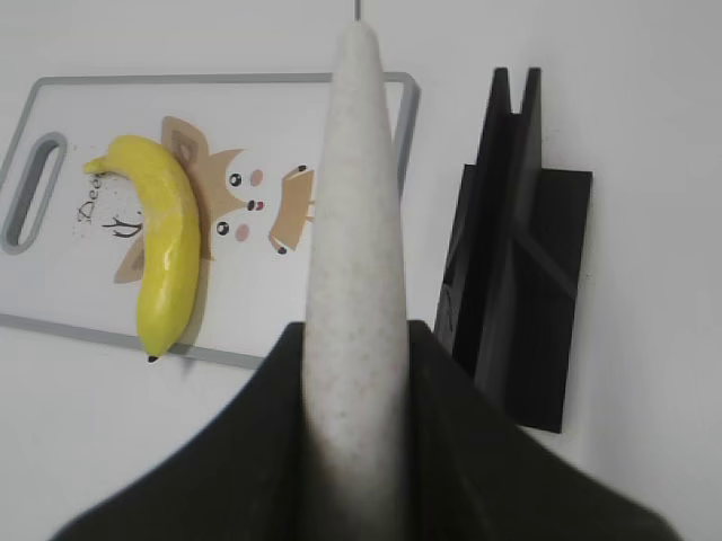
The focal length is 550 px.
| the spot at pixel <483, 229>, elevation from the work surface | 11.8 cm. |
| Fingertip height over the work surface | 21.7 cm. |
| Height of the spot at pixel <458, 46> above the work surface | 0.0 cm. |
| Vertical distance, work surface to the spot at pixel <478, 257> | 11.6 cm. |
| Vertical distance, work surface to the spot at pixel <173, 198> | 3.4 cm. |
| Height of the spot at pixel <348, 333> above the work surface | 24.6 cm. |
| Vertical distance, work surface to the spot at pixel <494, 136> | 11.9 cm. |
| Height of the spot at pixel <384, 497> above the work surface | 24.6 cm. |
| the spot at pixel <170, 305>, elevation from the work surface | 3.1 cm. |
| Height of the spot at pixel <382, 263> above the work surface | 24.2 cm. |
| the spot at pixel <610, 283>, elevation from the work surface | 0.0 cm. |
